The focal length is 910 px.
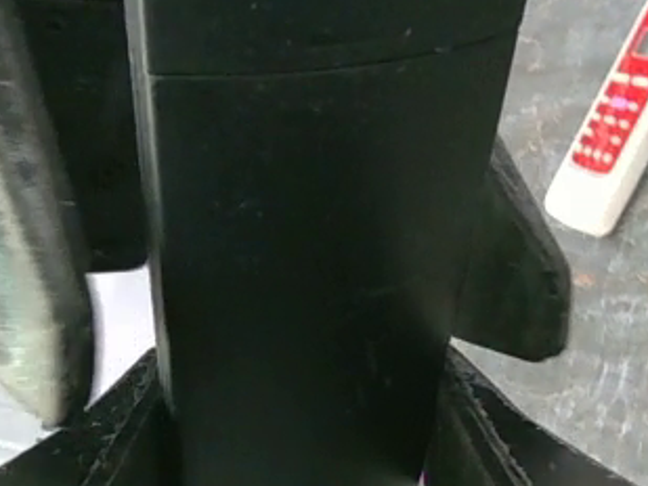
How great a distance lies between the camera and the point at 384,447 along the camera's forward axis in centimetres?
12.5

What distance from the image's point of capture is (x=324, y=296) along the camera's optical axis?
0.11 meters

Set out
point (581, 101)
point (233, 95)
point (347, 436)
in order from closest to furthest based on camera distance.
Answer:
point (233, 95) < point (347, 436) < point (581, 101)

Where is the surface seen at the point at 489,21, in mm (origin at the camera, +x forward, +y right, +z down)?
(90, 16, -22)

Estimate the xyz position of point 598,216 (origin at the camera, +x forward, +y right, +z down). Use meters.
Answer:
(0.466, 0.141, -0.013)

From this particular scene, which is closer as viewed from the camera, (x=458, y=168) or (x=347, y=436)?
(x=458, y=168)

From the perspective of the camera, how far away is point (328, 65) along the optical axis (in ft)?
0.29

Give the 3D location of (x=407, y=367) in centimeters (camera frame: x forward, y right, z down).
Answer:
(11.7, 1.1, 1.6)

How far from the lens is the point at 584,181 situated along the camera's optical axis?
19.03 inches

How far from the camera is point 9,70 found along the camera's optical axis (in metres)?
0.10

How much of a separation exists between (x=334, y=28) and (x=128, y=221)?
0.309 ft

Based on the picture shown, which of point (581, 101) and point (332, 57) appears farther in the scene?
point (581, 101)

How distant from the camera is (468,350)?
0.55 metres

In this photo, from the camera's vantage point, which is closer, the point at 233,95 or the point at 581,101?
the point at 233,95

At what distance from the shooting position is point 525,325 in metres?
0.13

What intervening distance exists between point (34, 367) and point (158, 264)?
0.060ft

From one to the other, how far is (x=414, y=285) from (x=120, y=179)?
0.08 m

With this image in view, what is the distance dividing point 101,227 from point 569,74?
0.46 metres

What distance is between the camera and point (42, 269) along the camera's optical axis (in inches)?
3.73

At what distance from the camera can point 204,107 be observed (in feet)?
0.29

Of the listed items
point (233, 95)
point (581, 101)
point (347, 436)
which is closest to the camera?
point (233, 95)

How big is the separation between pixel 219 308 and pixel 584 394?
374 mm

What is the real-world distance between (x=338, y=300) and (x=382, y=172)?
0.02m
